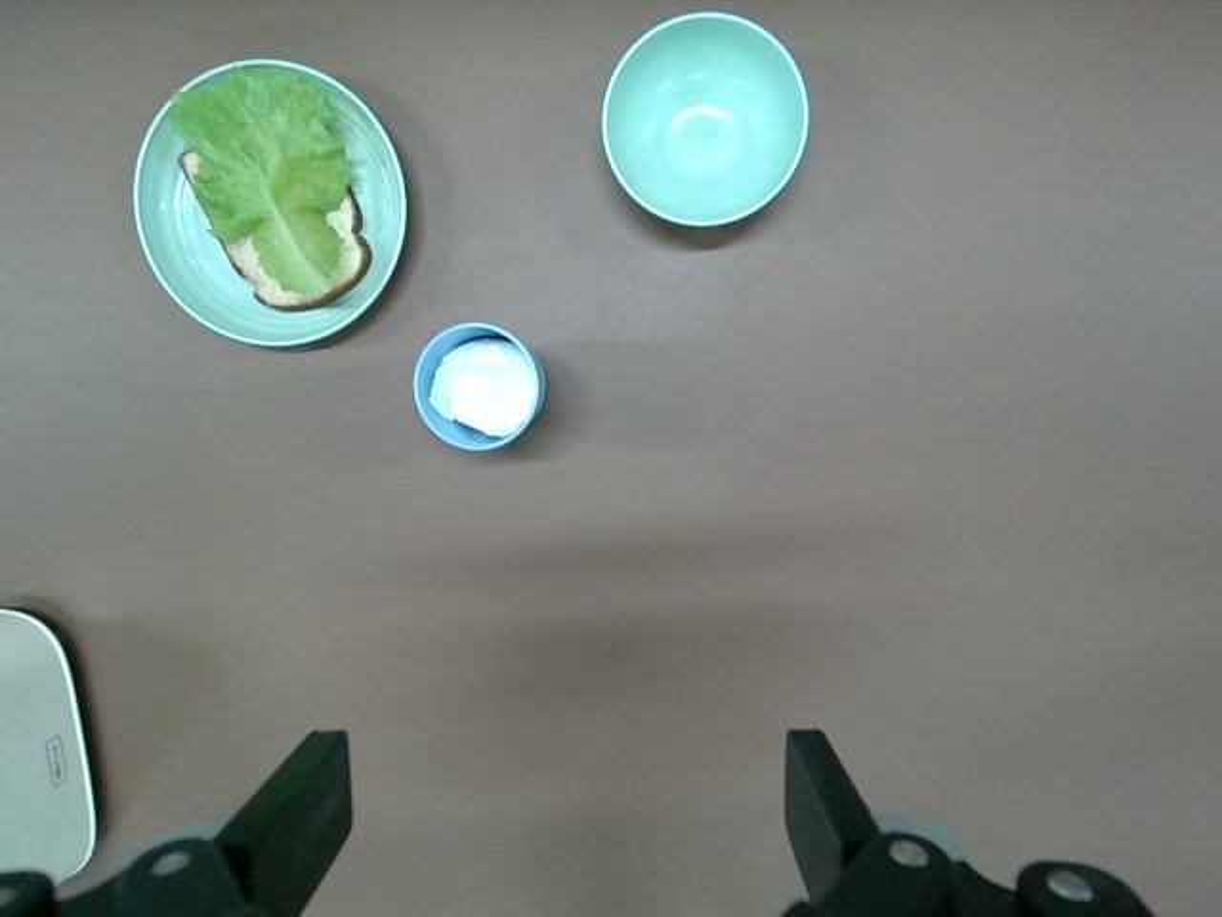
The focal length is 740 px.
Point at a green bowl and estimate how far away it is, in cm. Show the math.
Position in the image: (707, 109)
Opposite edges: (630, 194), (779, 44)
Apparent size = √((779 − 630)² + (194 − 44)²) = 211 px
Physical size ≈ 13.4 cm
Depth = focal length × physical size / apparent size = 740 × 13.4 / 211 = 47.0 cm
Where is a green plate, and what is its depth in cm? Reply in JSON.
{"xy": [193, 268], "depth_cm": 54.5}
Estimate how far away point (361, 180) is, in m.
0.54
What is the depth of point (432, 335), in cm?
55.9
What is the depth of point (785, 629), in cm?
57.6
